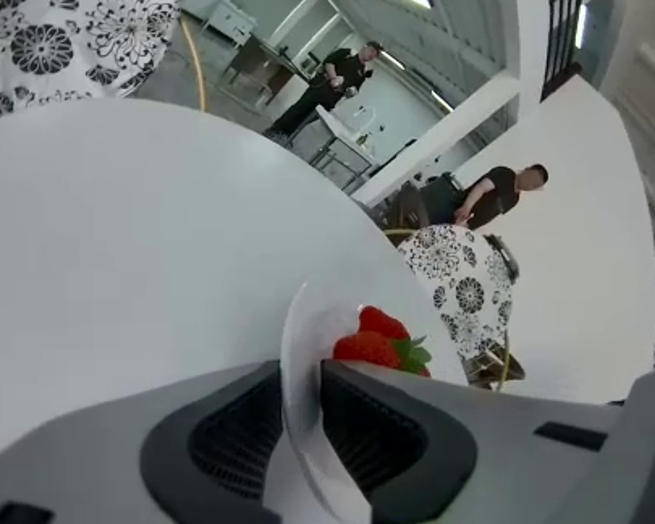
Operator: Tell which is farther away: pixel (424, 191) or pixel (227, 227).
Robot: pixel (424, 191)
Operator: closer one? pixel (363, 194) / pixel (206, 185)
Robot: pixel (206, 185)
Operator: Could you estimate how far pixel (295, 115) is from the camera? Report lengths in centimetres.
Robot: ~251.5 centimeters
